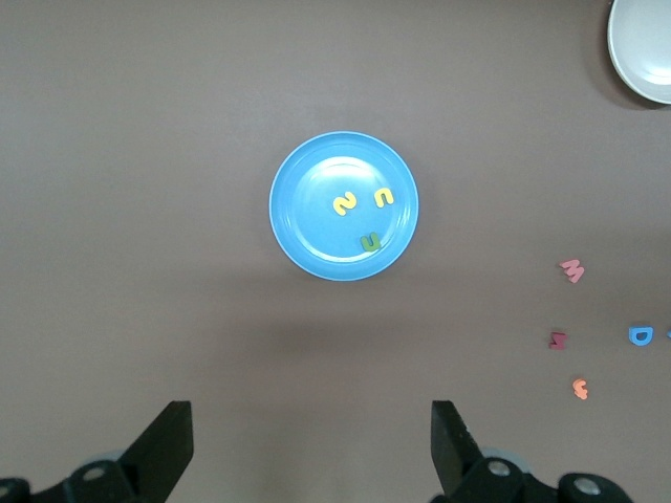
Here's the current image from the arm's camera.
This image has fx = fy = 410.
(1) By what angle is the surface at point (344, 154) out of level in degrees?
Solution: 15 degrees.
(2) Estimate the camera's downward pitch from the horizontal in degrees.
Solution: 81 degrees.
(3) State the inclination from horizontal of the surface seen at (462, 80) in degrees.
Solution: 0 degrees.
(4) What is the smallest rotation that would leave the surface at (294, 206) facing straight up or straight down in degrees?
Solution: 16 degrees.
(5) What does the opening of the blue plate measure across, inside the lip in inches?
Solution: 7 inches.
